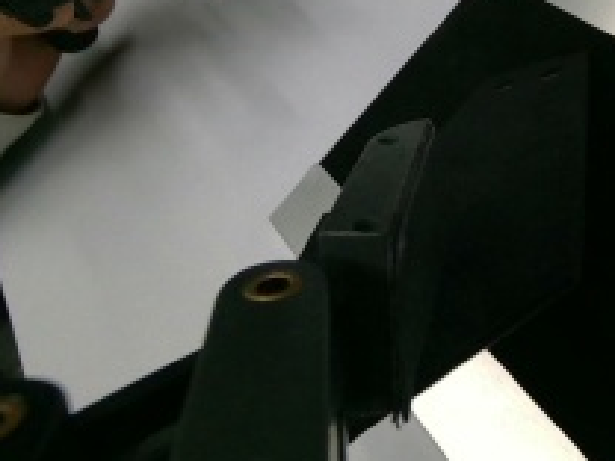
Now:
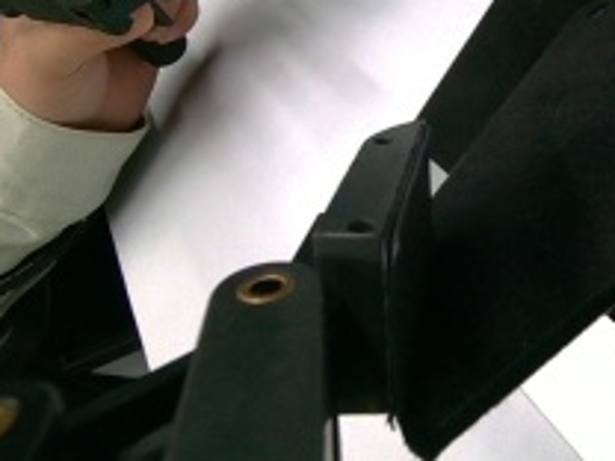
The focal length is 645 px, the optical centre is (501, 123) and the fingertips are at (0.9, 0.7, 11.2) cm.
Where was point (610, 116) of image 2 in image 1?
[505, 191]
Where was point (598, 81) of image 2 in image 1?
[500, 155]
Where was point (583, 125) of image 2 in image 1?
[483, 194]
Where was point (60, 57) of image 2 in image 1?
out of view
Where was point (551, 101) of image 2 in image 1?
[458, 165]
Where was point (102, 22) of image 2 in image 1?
[22, 13]
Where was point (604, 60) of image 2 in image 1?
[506, 136]
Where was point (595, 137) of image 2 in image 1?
[492, 207]
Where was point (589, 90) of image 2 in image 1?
[491, 162]
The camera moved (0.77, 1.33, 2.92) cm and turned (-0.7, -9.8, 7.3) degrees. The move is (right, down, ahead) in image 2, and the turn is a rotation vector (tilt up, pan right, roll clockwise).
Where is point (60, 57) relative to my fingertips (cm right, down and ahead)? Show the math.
Same point in image 1: out of view, so can't triangulate
Depth by eye ≈ 27.4 cm
Right of the camera ≈ -18.9 cm
Down from the camera ≈ -2.8 cm
Offset = (right, down, depth) − fingertips = (-18.9, -2.8, 27.4) − (0.9, 0.7, 11.2) = (-19.8, -3.5, 16.2) cm
Would closing now pinch that exact spot? no
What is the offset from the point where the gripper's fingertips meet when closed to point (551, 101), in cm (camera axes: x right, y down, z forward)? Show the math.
Same point in image 1: (458, 165)
Lens distortion: small
Corrected for the turn = (458, 165) rotated by (0.7, 9.8, -7.3) degrees = (574, 155)
Disparity in y = 155 − 101 = 54 px
Pixels from centre = 155 − 123 = 32 px
Depth = (focal length × move down − pixels from centre × move ahead) / disparity = (645 × 1.33 − 32 × 2.92) / 54 = (857.85 − 93.44) / 54 = 764.41 / 54 = 14.2 cm
Right of the camera = (x − centre x) × depth / focal length = (551 − 501) × 14.2 / 645 = 1.1 cm
Down from the camera = (y − centre y) × depth / focal length = (101 − 123) × 14.2 / 645 = -0.5 cm
Offset = (right, down, depth) − fingertips = (1.1, -0.5, 14.2) − (0.9, 0.7, 11.2) = (0.2, -1.2, 3.0) cm
Would closing now pinch that exact spot? no
